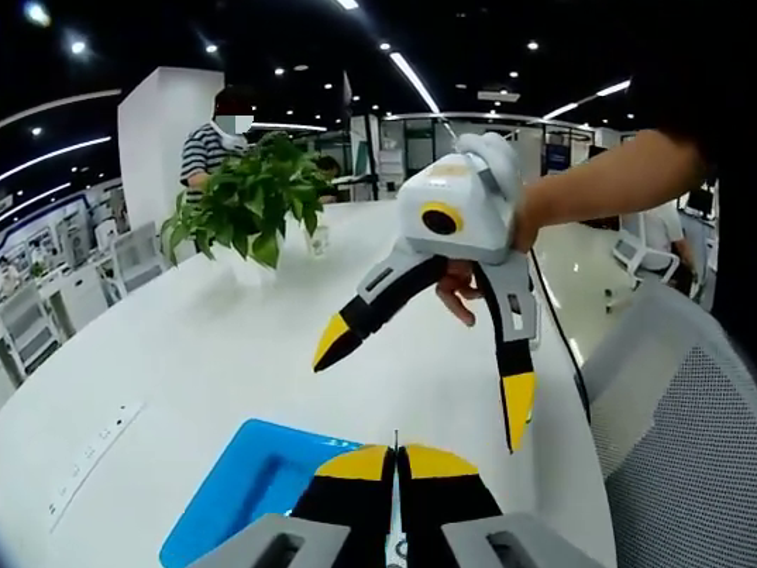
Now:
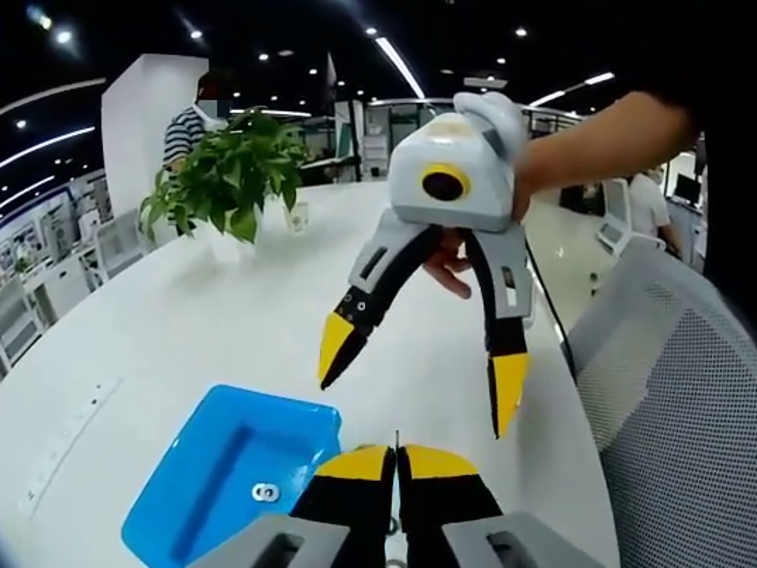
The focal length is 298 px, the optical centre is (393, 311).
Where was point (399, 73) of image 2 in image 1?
[413, 88]
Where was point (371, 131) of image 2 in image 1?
[386, 146]
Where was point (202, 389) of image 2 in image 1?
[232, 422]
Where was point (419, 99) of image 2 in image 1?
[434, 113]
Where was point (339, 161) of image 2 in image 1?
[356, 179]
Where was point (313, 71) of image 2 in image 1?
[328, 85]
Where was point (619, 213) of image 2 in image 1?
[633, 229]
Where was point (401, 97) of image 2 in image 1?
[415, 112]
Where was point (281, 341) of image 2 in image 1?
[306, 372]
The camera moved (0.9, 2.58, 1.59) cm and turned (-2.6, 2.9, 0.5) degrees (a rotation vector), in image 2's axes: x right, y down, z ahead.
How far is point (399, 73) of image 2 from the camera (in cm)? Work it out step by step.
Match in image 1: (413, 88)
Lens distortion: too large to triangulate
Depth by eye ≈ 402.2 cm
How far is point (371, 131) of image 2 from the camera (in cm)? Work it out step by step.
Match in image 1: (386, 146)
Lens distortion: too large to triangulate
Depth by eye ≈ 534.8 cm
